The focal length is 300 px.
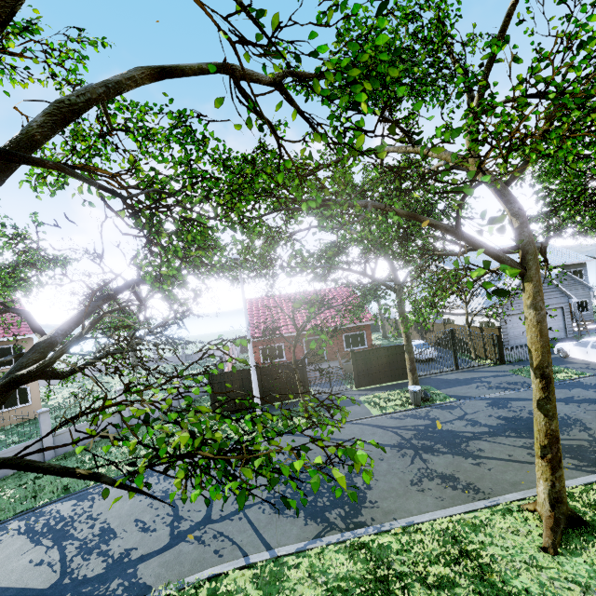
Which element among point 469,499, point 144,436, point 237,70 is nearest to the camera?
point 144,436

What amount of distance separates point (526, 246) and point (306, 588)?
9.83 meters

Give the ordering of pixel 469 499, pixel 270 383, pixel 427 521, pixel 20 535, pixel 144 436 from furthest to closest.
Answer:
1. pixel 270 383
2. pixel 20 535
3. pixel 469 499
4. pixel 427 521
5. pixel 144 436

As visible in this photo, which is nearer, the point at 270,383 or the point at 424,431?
the point at 424,431

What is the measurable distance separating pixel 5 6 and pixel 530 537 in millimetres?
12434

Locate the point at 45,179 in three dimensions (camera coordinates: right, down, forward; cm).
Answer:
(-624, -293, 735)

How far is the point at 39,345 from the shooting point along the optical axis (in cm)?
484

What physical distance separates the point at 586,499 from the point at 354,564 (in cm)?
649

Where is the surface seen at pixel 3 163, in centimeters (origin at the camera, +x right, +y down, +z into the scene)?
(-395, -180, 399)

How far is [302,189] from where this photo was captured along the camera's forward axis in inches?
154

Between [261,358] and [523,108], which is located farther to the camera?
[261,358]

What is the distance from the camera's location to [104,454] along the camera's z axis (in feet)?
49.4

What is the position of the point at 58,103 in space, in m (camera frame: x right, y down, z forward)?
(-3.34, -2.71, 4.15)

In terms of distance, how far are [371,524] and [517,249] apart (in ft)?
28.1

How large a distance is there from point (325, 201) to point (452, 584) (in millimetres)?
9016

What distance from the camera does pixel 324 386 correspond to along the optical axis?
2070 centimetres

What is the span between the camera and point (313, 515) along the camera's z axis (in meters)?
8.82

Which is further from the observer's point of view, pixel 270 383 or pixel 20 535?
pixel 270 383

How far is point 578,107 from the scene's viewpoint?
781 centimetres

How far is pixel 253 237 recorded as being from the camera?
6.80 meters

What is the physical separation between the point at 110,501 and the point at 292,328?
1573 cm

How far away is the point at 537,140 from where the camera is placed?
18.5 feet

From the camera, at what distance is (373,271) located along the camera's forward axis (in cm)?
3700
